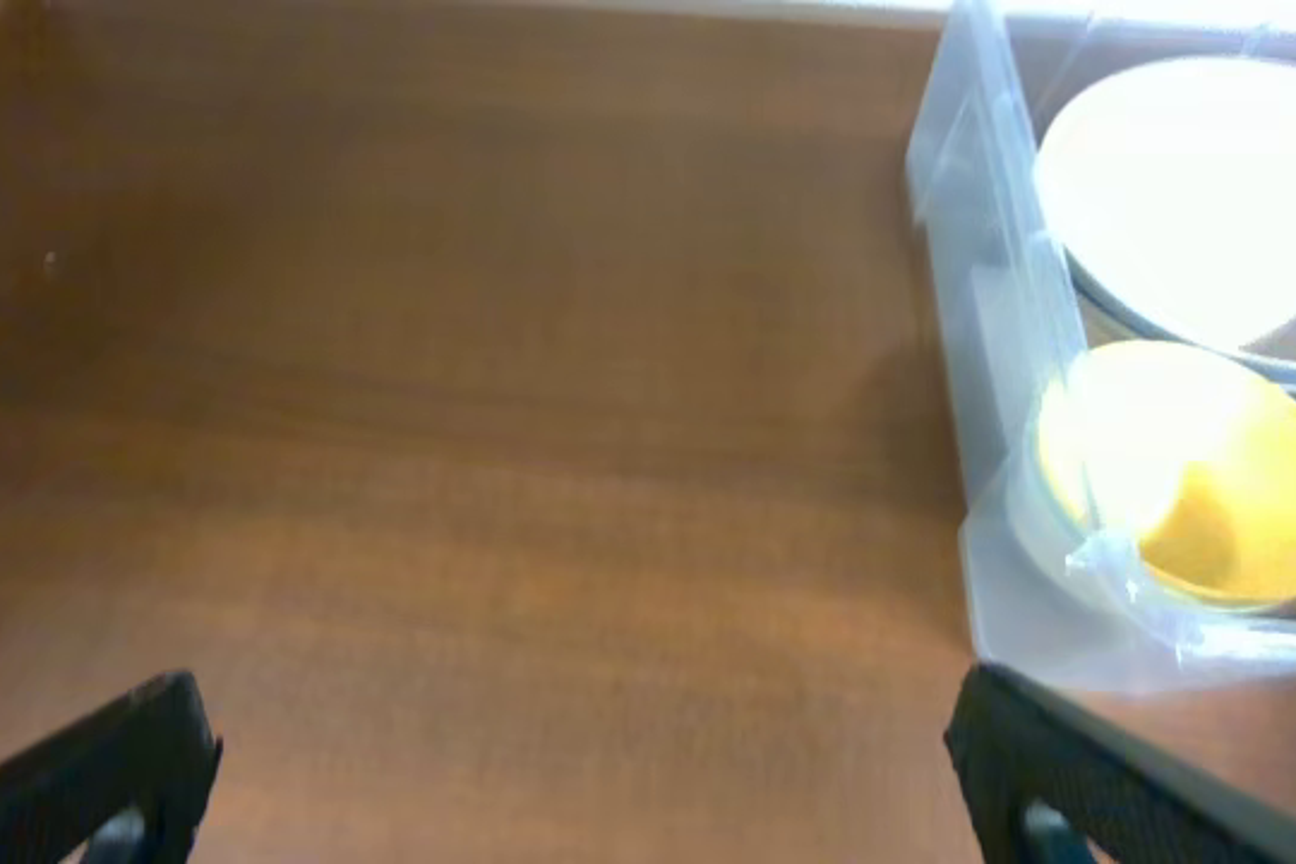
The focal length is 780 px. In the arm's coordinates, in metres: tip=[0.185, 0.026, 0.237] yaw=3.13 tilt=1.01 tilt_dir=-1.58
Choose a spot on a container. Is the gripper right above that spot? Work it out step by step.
Container: at (1177, 651)
Going straight down, the gripper lands at: (589, 852)
Offset right in the image ≈ 0.173 m
Offset up in the image ≈ 0.045 m
Image right, in the arm's axes = (cos(yaw), sin(yaw)) = (cos(3.13), sin(3.13)) = (-1.000, 0.012)
Image up, in the arm's axes = (-sin(yaw), cos(yaw)) = (-0.012, -1.000)
Move = offset right × image right + offset up × image up = 0.173 × (-1.000, 0.012) + 0.045 × (-0.012, -1.000) = (-0.174, -0.043) m
New position = tip + move = (0.185, 0.026) + (-0.174, -0.043) = (0.011, -0.017) m
Length of the move = √((-0.174)² + (-0.043)²) = 0.179 m
Lined up (within 0.02 m)? 0.179 ≥ 0.02, so no
